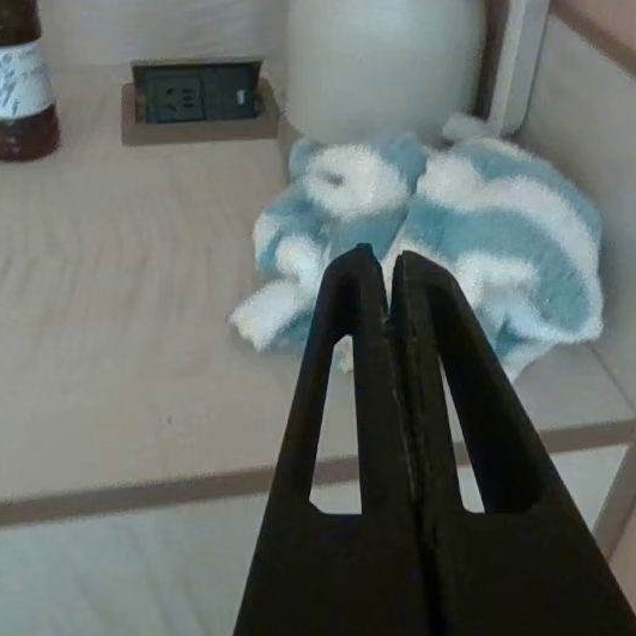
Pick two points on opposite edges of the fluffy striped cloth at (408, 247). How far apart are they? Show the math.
True size: about 19.9 cm
Edge pixels: (254, 230), (597, 269)
Apparent size = sqrt((597 - 254)^2 + (269 - 230)^2) = 345 px
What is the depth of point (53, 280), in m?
0.490
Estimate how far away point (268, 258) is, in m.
0.461
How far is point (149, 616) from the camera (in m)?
0.431
